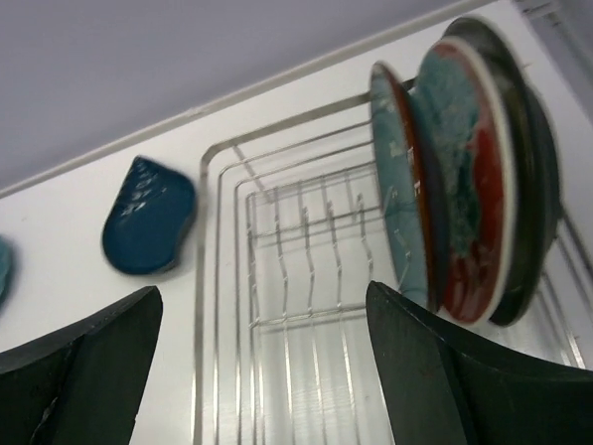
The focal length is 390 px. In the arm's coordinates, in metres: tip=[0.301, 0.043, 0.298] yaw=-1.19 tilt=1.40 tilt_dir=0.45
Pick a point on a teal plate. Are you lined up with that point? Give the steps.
Teal plate: at (392, 151)
Going straight down, the gripper lands at: (390, 392)
Offset right in the image ≈ 0.050 m
Offset up in the image ≈ 0.190 m
Image right, in the arm's axes = (cos(yaw), sin(yaw)) = (cos(-1.19), sin(-1.19)) = (0.372, -0.928)
Image up, in the arm's axes = (-sin(yaw), cos(yaw)) = (0.928, 0.372)
Move = offset right × image right + offset up × image up = 0.050 × (0.372, -0.928) + 0.190 × (0.928, 0.372) = (0.195, 0.024) m
Goal = tip + move = (0.301, 0.043) + (0.195, 0.024) = (0.496, 0.067) m
Length of the move = √(0.195² + 0.024²) = 0.196 m
Lined up (within 0.02 m)? 0.196 ≥ 0.02, so no
